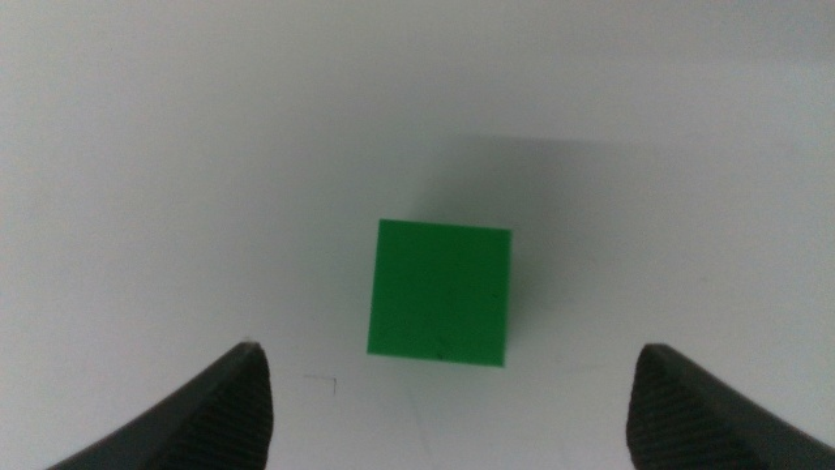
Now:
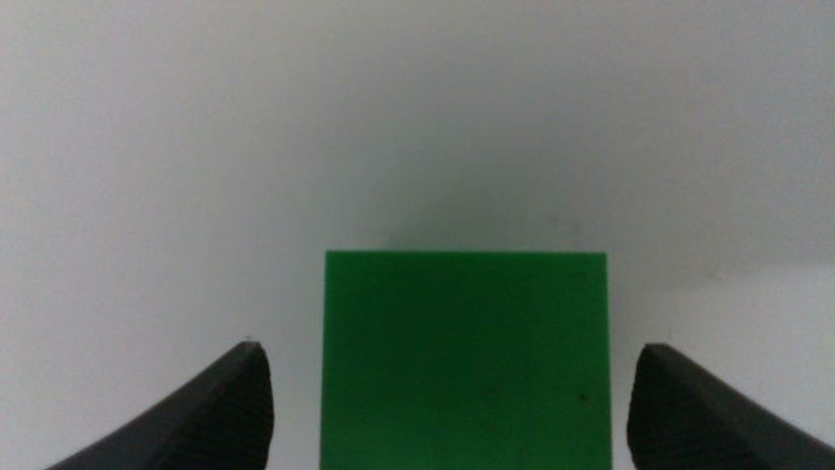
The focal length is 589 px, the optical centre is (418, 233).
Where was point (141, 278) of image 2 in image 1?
[273, 229]
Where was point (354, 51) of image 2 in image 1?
[399, 115]
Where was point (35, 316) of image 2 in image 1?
[213, 245]
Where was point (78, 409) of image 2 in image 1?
[233, 297]
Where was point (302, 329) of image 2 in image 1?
[358, 264]
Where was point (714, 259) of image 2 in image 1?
[589, 245]
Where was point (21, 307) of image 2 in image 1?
[206, 240]
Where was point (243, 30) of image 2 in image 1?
[339, 99]
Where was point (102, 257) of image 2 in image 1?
[252, 216]
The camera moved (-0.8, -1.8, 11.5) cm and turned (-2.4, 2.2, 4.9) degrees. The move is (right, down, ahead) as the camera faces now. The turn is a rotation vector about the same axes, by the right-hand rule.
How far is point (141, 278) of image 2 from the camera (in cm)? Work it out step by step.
In image 1: (273, 229)
Lens distortion: small
Without the rotation = (273, 229) rotated by (2.4, -2.2, -4.9) degrees = (248, 218)
Shift in x = 248 - 141 = 107 px
Pixels from centre = 248 - 418 = -170 px
Depth = (focal length * move right - pixels from centre * move ahead) / shift = (589 * (-0.8) - (-170) * 11.5) / 107 = (-471.2 - (-1955)) / 107 = 1483.8 / 107 = 13.9 cm
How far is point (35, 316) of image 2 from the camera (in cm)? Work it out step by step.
In image 1: (213, 245)
Lens distortion: small
Without the rotation = (213, 245) rotated by (2.4, -2.2, -4.9) degrees = (188, 239)
Shift in x = 188 - 35 = 153 px
Pixels from centre = 188 - 418 = -230 px
Depth = (focal length * move right - pixels from centre * move ahead) / shift = (589 * (-0.8) - (-230) * 11.5) / 153 = (-471.2 - (-2645)) / 153 = 2173.8 / 153 = 14.2 cm
